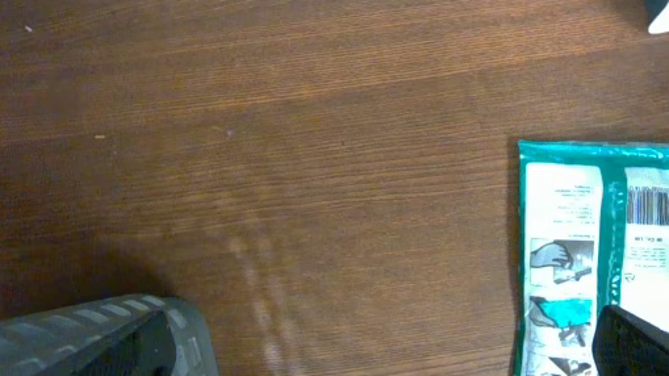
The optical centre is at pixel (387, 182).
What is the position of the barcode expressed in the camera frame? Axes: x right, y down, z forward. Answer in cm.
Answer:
(21.1, 1.1, 34.4)
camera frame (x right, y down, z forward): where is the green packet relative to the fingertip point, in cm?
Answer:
(17.9, -2.5, 25.0)
